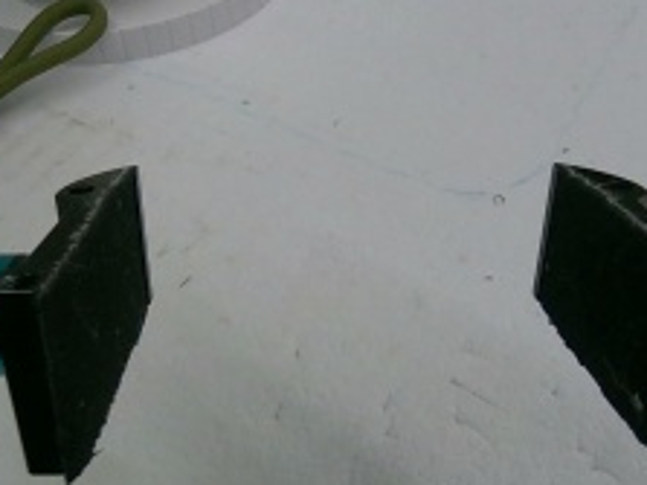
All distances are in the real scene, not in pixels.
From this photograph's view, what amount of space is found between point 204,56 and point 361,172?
0.097m

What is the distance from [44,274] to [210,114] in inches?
7.01

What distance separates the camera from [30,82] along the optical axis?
0.258 meters

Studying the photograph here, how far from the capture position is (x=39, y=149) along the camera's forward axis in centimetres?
23.1

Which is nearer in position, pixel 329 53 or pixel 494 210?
pixel 494 210

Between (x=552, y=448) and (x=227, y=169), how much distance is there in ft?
0.444

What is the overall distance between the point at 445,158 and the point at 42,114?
157 mm

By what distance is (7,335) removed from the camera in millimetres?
71

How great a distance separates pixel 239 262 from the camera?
19.6 cm

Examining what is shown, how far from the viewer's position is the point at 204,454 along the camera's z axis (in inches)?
6.16

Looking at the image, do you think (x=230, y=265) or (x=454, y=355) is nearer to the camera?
(x=454, y=355)

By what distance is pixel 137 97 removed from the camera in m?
0.251

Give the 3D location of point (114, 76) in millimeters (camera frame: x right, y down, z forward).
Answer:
(-88, -69, 260)

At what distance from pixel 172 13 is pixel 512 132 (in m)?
0.150

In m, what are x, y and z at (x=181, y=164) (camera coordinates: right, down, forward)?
(-0.051, -0.028, 0.225)

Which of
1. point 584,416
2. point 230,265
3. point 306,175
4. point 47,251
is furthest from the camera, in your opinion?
point 306,175

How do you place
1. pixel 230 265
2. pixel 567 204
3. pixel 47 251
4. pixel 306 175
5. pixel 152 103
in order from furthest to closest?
pixel 152 103 → pixel 306 175 → pixel 230 265 → pixel 567 204 → pixel 47 251

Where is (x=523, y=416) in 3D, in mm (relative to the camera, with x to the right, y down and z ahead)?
(51, 44, 163)

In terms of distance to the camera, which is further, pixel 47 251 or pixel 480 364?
pixel 480 364

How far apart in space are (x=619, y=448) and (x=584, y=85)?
0.490 feet

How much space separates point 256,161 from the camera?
0.225m

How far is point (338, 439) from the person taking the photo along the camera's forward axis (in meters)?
0.159

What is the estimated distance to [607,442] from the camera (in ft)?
0.520
